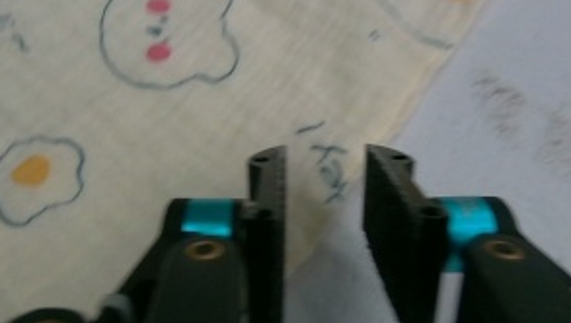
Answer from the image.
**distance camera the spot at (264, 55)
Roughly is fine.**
It's 15cm away.

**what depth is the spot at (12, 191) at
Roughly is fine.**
Estimated at 12cm.

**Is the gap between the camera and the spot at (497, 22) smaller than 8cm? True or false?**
False.

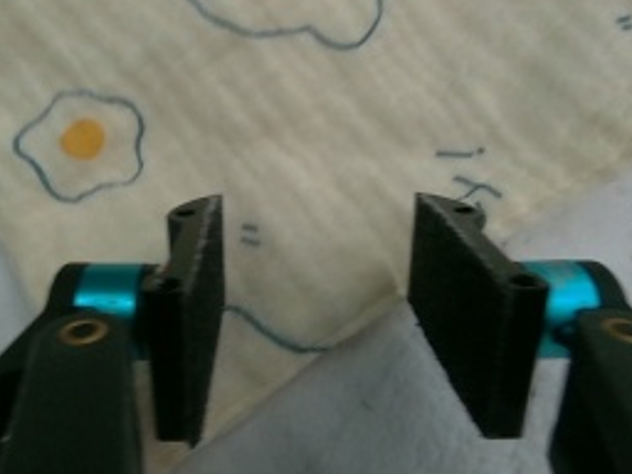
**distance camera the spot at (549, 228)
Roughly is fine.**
It's 13cm away.

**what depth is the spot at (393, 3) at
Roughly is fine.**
Estimated at 15cm.

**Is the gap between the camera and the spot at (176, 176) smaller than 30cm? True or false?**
True.

